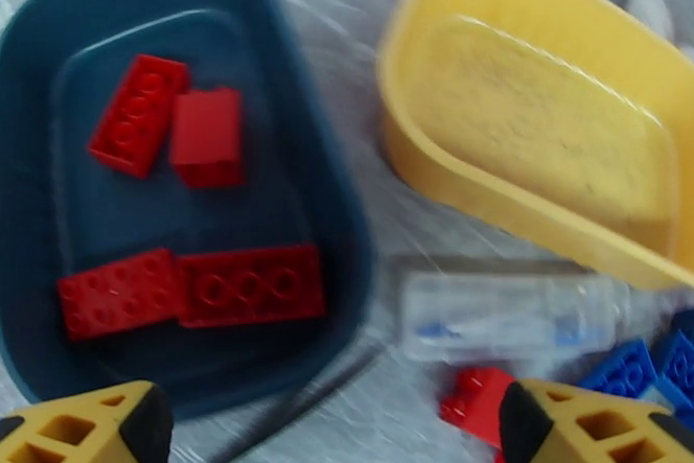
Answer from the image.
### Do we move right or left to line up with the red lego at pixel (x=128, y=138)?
left

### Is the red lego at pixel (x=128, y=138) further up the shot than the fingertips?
yes

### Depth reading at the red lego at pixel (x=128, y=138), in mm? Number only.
210

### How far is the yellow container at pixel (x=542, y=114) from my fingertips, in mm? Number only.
231

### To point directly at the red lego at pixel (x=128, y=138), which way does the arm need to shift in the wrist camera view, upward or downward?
up

